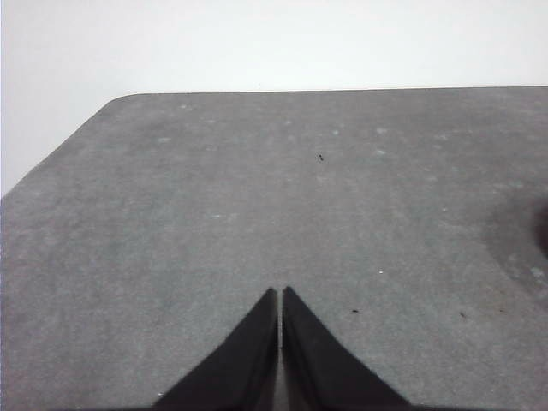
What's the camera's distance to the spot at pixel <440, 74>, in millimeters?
About 690 mm from the camera.

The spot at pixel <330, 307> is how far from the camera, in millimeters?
273 mm or so.

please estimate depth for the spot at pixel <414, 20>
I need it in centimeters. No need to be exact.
It's about 64 cm away.

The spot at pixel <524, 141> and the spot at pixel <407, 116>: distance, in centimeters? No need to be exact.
Around 16 cm, point to point.

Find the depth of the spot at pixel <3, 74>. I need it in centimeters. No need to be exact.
It's about 67 cm away.

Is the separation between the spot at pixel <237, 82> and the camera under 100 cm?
Yes.

